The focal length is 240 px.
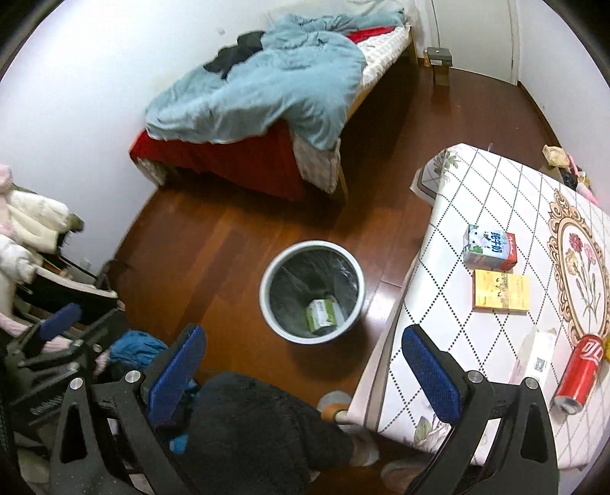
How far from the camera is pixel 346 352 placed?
2.287 feet

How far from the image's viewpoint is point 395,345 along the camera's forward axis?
279 millimetres

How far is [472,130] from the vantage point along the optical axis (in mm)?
949

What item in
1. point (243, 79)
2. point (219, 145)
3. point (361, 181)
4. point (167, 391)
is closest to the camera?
point (167, 391)

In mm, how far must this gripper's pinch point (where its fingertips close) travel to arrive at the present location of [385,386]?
207

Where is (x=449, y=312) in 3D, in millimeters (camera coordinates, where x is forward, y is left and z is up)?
(270, -199, -73)

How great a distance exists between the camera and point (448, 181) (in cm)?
36.1

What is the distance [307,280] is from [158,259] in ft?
3.327

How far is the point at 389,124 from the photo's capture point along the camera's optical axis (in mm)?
1138

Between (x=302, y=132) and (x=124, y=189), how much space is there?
152.3 cm

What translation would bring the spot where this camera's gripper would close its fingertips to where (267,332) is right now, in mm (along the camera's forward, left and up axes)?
(682, 131, -232)

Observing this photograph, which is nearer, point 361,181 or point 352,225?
point 352,225

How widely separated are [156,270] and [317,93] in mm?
1221

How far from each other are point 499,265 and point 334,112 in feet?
1.725

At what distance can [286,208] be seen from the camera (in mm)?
1055

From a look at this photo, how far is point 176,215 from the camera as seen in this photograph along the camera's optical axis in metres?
1.338

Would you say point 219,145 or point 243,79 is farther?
point 219,145

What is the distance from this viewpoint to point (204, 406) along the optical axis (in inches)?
10.73

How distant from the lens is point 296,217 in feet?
3.323

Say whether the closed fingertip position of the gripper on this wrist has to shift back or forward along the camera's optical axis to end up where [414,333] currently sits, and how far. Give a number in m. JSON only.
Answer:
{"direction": "back", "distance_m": 0.038}

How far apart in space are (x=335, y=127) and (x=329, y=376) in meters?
0.738

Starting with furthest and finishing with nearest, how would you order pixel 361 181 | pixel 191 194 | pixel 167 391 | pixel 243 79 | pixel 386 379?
pixel 191 194, pixel 361 181, pixel 243 79, pixel 386 379, pixel 167 391

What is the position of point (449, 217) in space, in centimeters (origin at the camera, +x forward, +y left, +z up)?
(33.0, -24.1, 6.8)

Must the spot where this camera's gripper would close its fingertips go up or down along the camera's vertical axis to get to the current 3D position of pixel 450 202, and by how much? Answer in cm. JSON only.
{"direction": "up", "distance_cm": 13.4}

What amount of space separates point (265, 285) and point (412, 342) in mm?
502

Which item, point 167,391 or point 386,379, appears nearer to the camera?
point 167,391

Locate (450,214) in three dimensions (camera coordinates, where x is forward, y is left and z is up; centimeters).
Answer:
(33.1, -24.4, 7.3)
